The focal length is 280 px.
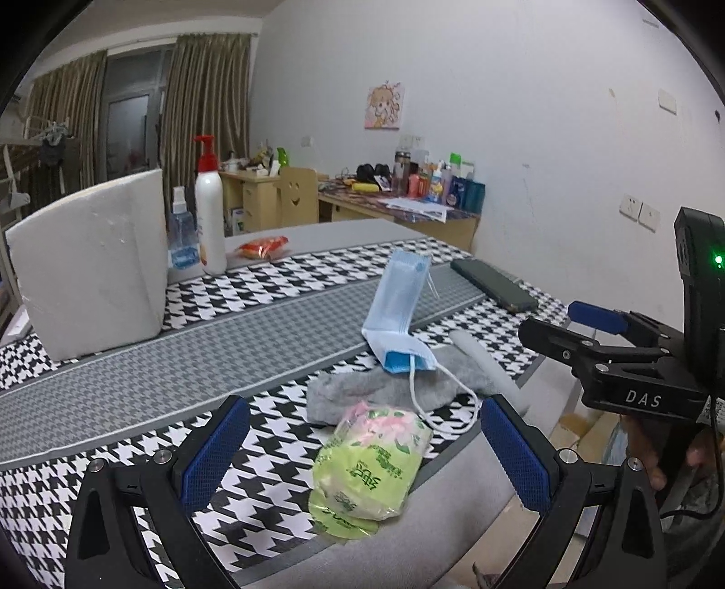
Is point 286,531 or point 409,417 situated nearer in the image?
point 286,531

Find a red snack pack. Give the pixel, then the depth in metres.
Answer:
[263, 247], 0.405 metres

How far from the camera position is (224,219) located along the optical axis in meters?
2.29

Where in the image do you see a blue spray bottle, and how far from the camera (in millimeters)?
(181, 236), 347 millimeters

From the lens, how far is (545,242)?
0.94 meters

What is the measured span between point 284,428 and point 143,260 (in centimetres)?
19.6

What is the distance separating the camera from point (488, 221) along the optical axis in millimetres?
1119

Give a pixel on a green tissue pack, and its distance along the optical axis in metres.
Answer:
[372,467], 0.134 metres

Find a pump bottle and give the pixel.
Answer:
(211, 213)

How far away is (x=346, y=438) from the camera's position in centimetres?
15.4

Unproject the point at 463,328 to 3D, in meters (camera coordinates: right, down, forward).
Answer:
(0.114, 0.016, 0.309)

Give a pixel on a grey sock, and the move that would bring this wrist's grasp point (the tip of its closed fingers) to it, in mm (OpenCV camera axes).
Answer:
(390,390), offset (18, 19, 63)

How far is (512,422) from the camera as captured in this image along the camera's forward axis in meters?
0.09

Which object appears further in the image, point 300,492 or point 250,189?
point 250,189

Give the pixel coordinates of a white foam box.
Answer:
[91,263]

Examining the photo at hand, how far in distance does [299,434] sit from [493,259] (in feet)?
3.98

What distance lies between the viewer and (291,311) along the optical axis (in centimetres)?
30.1

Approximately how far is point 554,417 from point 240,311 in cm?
33.9

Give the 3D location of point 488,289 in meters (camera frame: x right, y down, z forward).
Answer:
(0.185, -0.038, 0.389)

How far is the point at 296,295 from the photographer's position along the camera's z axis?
1.082ft

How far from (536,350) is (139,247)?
0.31 m

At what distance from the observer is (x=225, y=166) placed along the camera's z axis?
2306 millimetres

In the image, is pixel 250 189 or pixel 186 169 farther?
pixel 186 169
